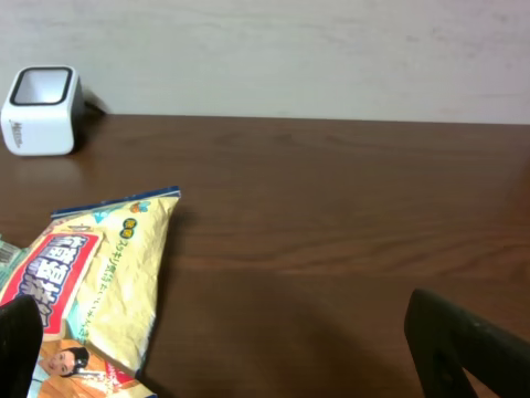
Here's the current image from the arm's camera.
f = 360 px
To set a sponge in the opposite half of the image from the barcode, should the robot put it in the left or right half?
A: right B: left
Answer:
A
Would you be wrong to say the barcode is in neither the centre nor the left of the picture?
A: no B: yes
Answer:
B
